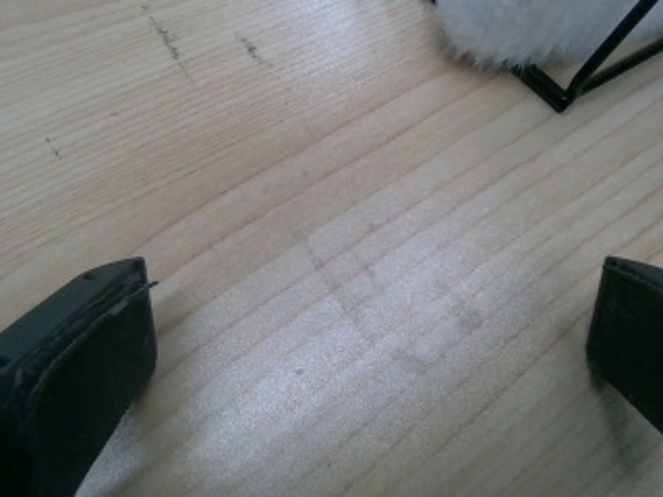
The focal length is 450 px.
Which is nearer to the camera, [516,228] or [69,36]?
[516,228]

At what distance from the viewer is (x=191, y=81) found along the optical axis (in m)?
0.134

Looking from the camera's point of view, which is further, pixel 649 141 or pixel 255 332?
pixel 649 141

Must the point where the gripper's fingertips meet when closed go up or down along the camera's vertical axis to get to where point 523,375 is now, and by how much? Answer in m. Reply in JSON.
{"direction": "down", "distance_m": 0.020}

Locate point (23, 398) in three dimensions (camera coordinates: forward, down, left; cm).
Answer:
(5.4, 1.8, 3.8)

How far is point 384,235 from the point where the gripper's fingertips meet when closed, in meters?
0.013

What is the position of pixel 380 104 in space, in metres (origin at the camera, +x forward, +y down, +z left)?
(0.130, -0.041, -0.014)

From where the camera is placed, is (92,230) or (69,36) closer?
(92,230)

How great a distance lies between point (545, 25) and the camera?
0.387ft

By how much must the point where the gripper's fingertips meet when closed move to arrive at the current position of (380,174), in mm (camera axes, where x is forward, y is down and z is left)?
(5, -27, -6)

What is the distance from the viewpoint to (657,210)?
0.375 ft

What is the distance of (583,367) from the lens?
0.319ft

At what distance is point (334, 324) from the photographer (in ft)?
0.332

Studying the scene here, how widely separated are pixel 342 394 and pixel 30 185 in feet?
0.323

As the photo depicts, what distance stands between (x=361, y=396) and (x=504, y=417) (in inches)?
1.16

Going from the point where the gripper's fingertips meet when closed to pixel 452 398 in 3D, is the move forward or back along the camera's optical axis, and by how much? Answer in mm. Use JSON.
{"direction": "back", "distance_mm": 20}

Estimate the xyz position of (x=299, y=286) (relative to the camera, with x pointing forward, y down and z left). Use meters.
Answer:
(0.105, 0.009, 0.008)

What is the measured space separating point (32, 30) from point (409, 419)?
0.164 meters

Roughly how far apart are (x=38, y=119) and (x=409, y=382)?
0.125 m

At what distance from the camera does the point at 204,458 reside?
8.9 cm

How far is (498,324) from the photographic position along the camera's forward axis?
10.1 cm

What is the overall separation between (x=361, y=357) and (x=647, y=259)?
7.3 cm

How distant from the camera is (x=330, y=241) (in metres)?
0.110

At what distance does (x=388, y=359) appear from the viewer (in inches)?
3.85

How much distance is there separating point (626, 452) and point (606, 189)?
6.4 cm
